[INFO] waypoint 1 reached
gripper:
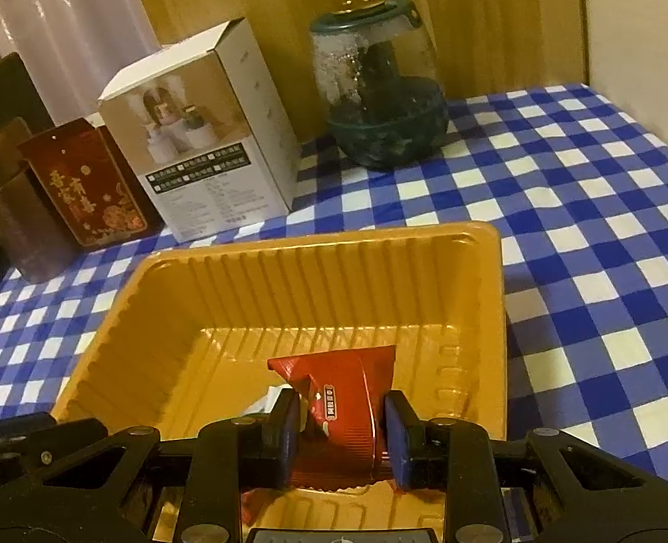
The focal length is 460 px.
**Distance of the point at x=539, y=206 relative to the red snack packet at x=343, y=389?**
roughly 0.303 meters

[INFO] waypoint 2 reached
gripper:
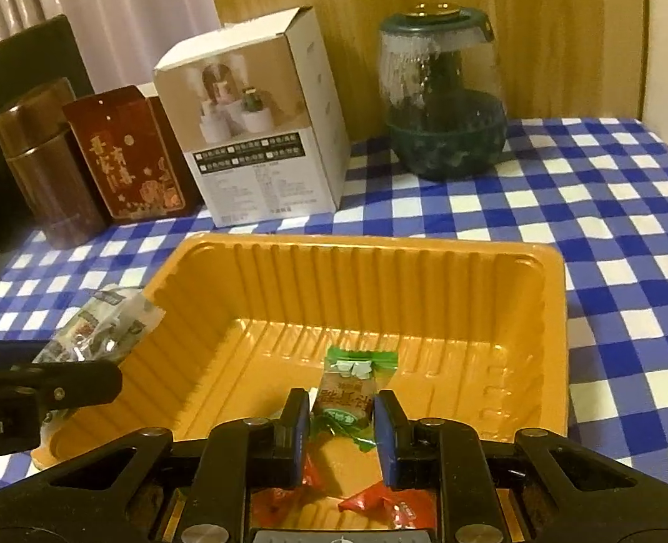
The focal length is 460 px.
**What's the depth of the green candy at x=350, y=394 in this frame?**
roughly 0.143 meters

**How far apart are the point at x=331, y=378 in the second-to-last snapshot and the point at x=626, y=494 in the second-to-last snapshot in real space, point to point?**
roughly 0.100 meters

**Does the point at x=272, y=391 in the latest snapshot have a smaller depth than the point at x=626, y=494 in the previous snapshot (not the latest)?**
nope

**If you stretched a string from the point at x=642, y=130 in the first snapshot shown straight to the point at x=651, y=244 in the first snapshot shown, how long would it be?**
roughly 0.189 meters

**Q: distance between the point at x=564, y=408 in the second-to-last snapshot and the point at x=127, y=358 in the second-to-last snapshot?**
roughly 0.299 meters

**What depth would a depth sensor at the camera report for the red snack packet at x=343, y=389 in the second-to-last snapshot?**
roughly 0.142 meters

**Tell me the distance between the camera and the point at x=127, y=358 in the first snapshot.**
roughly 0.319 meters

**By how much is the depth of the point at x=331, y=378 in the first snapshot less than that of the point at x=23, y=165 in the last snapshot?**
0.310 meters

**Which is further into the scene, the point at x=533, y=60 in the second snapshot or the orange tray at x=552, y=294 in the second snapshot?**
the point at x=533, y=60 in the second snapshot

